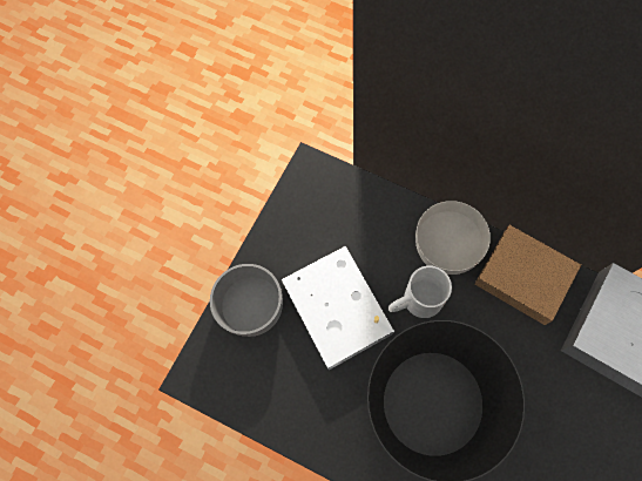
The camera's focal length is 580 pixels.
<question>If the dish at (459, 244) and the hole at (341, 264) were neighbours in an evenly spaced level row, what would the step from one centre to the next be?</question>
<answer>20 cm.</answer>
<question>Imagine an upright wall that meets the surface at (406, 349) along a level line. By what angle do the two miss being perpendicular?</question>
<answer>77°.</answer>
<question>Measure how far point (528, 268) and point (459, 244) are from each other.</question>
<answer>13 cm.</answer>
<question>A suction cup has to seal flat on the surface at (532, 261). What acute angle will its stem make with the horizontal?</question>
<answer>90°.</answer>
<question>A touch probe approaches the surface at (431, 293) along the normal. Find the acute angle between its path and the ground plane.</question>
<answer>90°.</answer>
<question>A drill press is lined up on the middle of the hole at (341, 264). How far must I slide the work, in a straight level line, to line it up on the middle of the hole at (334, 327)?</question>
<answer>11 cm.</answer>
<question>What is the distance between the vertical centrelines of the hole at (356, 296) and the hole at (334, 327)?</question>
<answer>6 cm.</answer>
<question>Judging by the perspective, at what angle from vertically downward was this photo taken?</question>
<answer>18°.</answer>
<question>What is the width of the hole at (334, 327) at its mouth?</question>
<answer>3 cm.</answer>
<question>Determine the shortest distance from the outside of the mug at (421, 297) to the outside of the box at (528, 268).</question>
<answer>6 cm.</answer>
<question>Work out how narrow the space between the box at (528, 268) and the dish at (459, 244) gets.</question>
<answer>1 cm.</answer>
